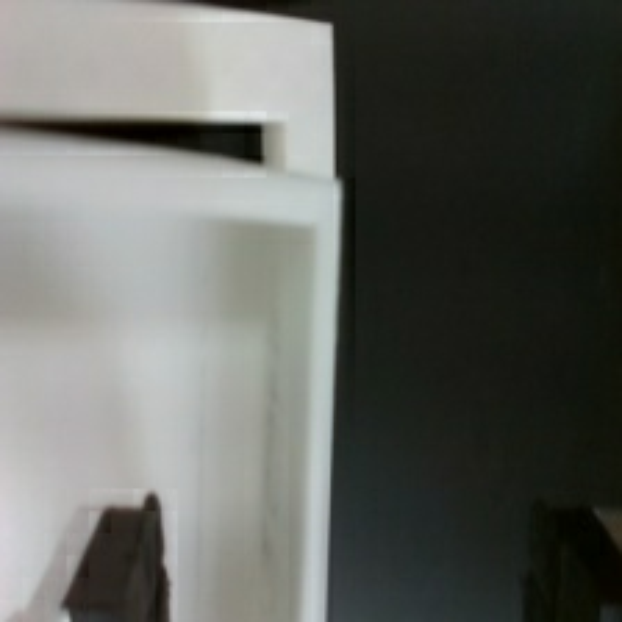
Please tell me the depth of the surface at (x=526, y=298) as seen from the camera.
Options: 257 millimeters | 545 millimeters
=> 257 millimeters
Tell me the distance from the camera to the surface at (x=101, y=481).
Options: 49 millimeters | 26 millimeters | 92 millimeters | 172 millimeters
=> 172 millimeters
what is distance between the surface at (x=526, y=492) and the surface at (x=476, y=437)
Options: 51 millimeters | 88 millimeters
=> 51 millimeters
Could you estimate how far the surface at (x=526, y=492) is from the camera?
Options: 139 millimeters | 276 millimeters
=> 276 millimeters
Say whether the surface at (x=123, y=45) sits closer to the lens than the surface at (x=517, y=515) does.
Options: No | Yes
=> Yes
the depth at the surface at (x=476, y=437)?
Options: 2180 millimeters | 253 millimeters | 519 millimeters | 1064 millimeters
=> 253 millimeters
